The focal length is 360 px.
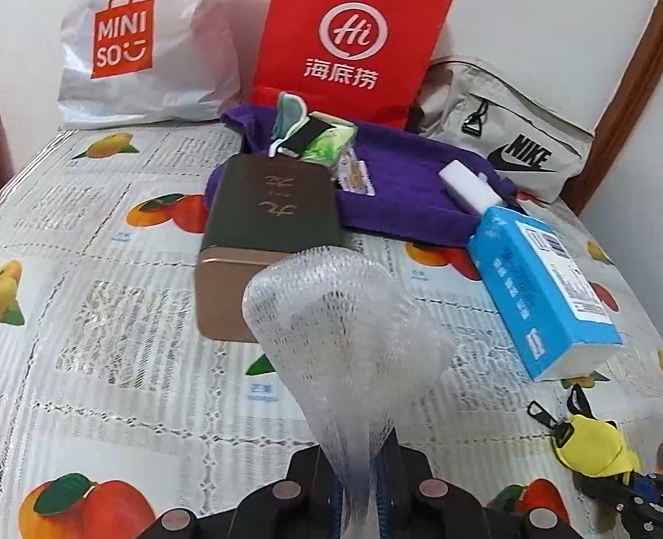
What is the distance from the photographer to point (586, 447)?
166mm

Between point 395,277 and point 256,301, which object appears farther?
point 395,277

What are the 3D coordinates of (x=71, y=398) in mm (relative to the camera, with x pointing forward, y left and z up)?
(145, 143, -61)

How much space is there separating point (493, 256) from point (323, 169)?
166mm

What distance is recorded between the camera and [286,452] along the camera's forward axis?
0.160 m

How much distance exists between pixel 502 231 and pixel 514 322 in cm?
8.1

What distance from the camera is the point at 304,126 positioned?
34.1cm

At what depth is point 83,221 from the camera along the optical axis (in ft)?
0.814

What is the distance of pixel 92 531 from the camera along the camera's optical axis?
0.101 metres

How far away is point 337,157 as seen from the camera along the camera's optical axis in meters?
0.325

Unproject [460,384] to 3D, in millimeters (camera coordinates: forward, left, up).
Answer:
(218, -87, -75)

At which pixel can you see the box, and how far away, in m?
(270, 228), 0.189 m

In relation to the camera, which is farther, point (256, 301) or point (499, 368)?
point (499, 368)

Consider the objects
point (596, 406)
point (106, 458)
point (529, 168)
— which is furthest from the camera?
point (529, 168)

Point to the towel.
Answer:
(403, 199)

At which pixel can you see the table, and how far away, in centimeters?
[72, 333], 17.4 centimeters

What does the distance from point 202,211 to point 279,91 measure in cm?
26.2

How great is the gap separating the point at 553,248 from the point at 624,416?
0.178m

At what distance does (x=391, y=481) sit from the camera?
0.075 meters

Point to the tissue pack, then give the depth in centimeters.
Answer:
(542, 292), 23.4 centimeters

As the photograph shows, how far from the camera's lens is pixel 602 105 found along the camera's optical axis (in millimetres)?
578
